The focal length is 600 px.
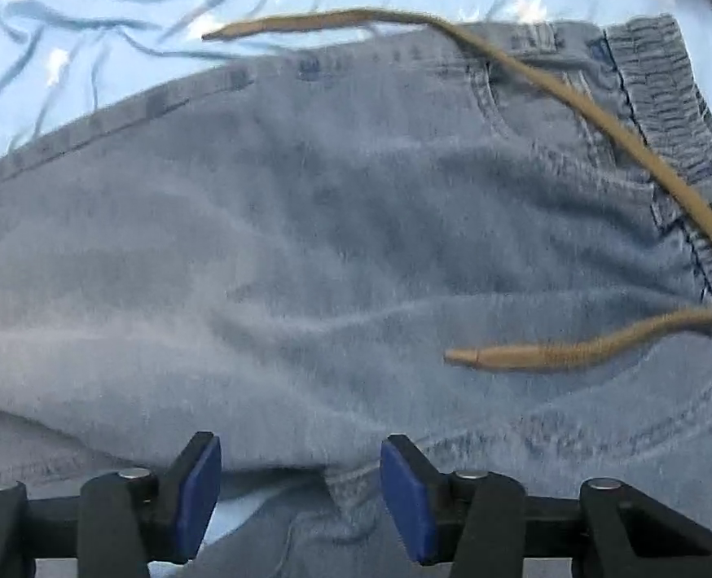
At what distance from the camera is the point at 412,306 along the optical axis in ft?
0.85

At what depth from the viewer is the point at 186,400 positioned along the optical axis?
23.7cm

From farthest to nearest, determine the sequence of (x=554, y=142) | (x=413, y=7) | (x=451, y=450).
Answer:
(x=413, y=7) > (x=554, y=142) > (x=451, y=450)

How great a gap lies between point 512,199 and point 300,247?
4.11 inches

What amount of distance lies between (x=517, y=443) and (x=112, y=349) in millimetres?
182

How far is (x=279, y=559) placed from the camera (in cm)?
24.7

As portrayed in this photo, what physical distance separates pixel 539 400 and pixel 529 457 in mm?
43

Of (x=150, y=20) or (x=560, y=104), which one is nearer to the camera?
(x=560, y=104)

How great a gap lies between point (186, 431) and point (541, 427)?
137mm

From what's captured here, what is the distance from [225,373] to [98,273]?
10.2 cm

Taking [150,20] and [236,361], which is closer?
[236,361]

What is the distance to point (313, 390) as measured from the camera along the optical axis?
0.791 feet

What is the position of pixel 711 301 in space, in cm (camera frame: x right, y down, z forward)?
(17.6, 0.6, 26.4)

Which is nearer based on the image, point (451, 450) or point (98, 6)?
point (451, 450)

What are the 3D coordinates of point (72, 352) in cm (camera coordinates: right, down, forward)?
(-13.2, 3.0, 26.3)

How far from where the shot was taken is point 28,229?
0.32 meters

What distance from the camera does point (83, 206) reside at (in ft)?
1.04

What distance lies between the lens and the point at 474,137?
0.954 feet

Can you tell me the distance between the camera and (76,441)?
249mm

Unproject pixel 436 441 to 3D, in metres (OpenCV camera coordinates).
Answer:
(0.029, 0.054, 0.210)

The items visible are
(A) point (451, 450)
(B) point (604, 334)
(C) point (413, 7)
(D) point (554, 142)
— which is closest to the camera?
(A) point (451, 450)

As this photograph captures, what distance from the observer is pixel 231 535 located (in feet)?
0.83

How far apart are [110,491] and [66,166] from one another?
29.9cm
